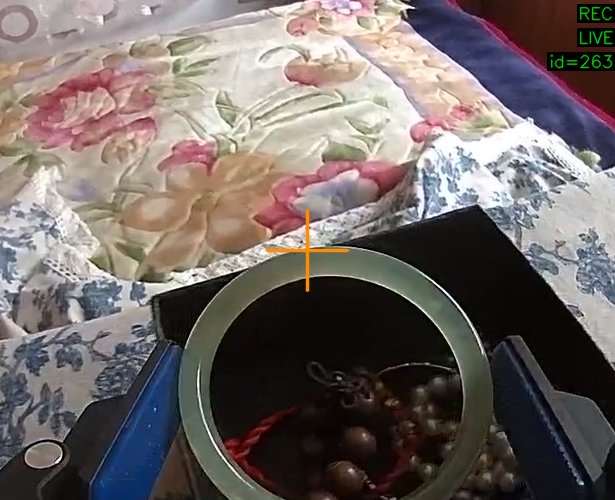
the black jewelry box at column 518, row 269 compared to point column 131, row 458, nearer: point column 131, row 458
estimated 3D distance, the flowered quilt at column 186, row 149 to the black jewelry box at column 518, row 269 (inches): 28.3
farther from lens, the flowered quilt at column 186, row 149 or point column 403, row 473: flowered quilt at column 186, row 149
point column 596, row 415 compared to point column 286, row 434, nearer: point column 596, row 415
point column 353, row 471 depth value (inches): 6.4
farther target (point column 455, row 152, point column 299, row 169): point column 299, row 169
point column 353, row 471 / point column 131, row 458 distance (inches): 3.8
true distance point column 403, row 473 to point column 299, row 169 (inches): 24.8
